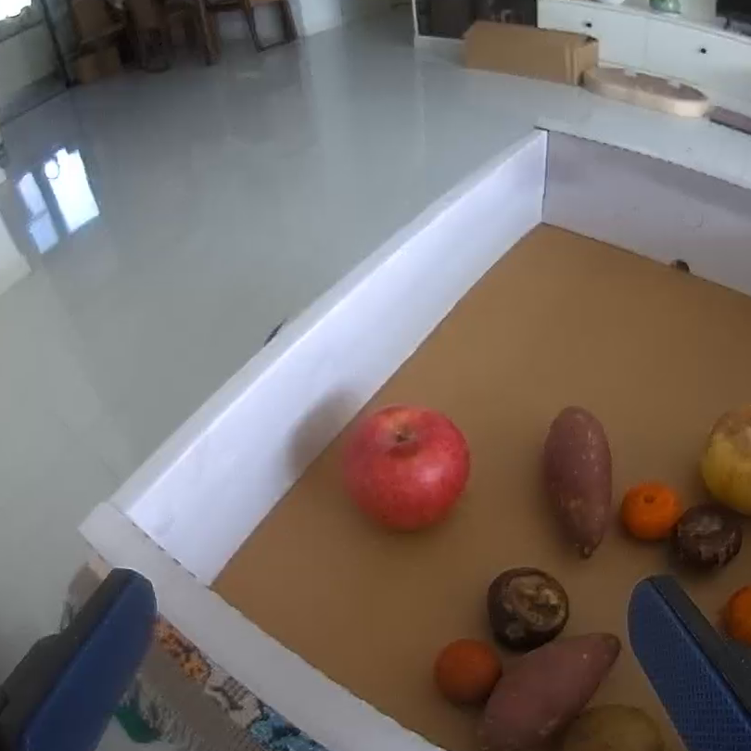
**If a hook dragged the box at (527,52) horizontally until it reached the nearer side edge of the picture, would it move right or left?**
right

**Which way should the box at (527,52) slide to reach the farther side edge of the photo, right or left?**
left

